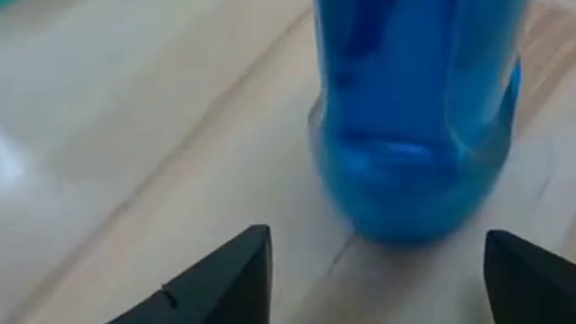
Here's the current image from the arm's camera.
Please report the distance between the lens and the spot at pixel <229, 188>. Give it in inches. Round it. 6 inches
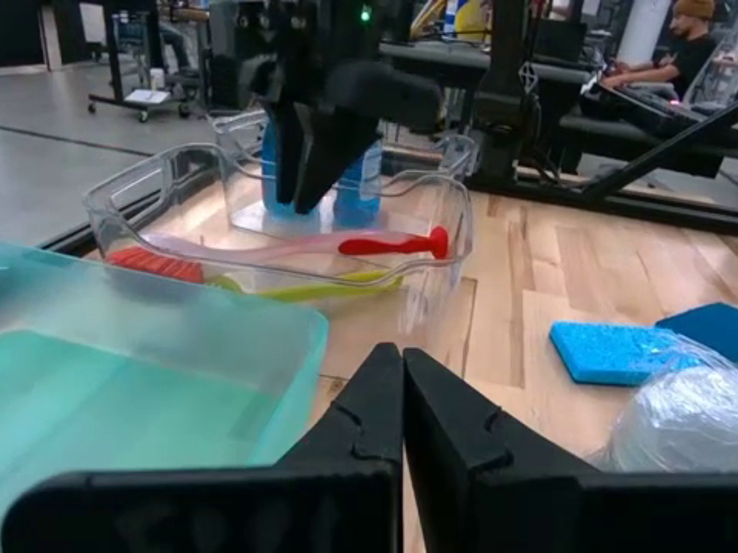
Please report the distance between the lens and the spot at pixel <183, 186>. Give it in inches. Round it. 21 inches
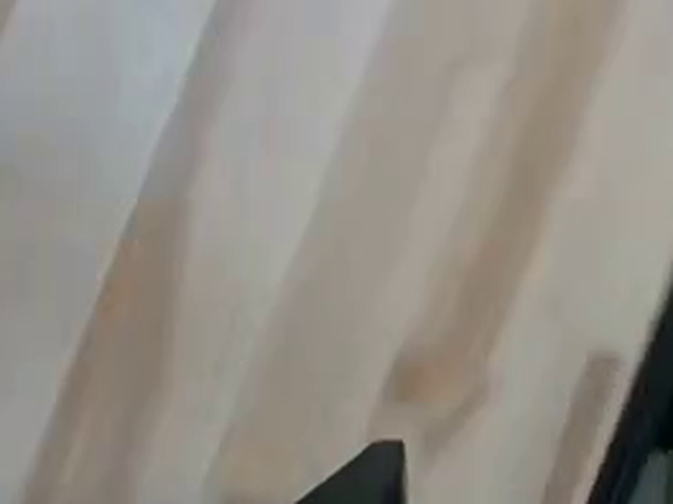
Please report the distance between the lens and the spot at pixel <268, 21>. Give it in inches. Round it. 10 inches
